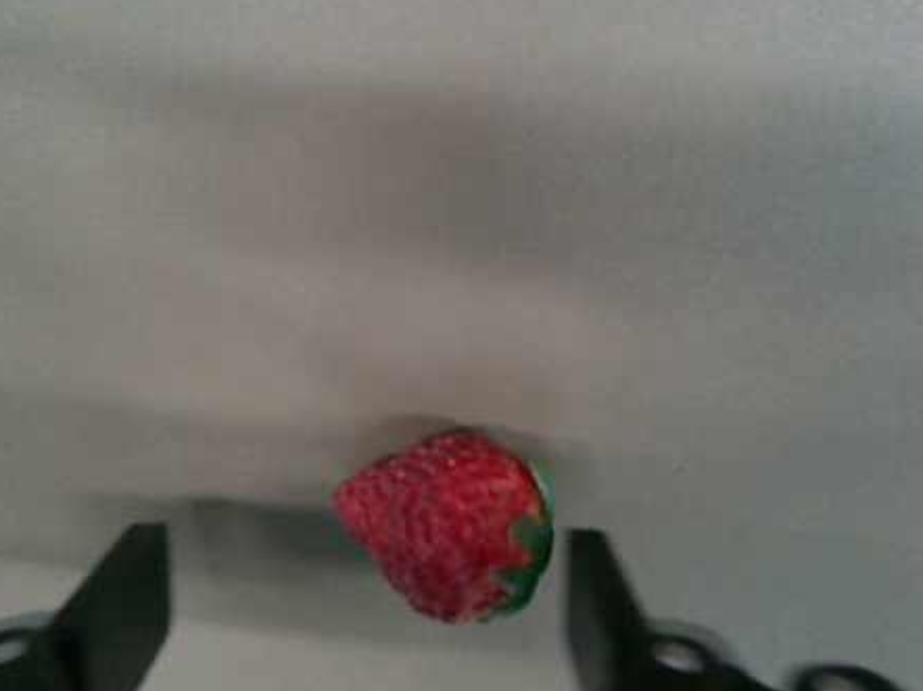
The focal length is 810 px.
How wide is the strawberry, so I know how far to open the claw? 0.032 m
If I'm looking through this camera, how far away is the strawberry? 0.134 m
